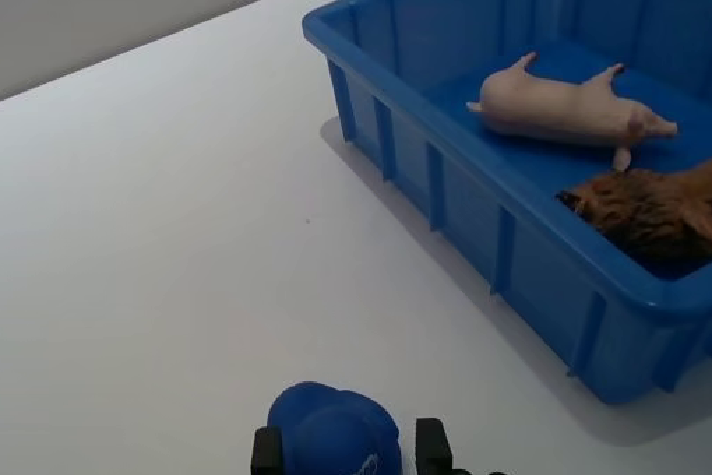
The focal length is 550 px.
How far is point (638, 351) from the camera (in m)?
0.166
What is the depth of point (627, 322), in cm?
15.9
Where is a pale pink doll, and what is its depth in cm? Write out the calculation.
Location: (564, 99)
Edge pixels: (488, 76), (675, 134)
Size in the image = sqrt((675 - 488)**2 + (134 - 76)**2) = 196 px
True size ~ 9.1 cm
Depth = focal length * true size / size in the image = 550 * 9.1 / 196 = 25.5 cm
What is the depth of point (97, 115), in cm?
39.9
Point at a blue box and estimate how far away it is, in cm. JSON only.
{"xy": [506, 232], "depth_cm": 19.8}
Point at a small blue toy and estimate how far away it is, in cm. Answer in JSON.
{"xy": [334, 454], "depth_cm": 15.5}
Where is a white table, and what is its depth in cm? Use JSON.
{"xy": [81, 242], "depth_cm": 30.2}
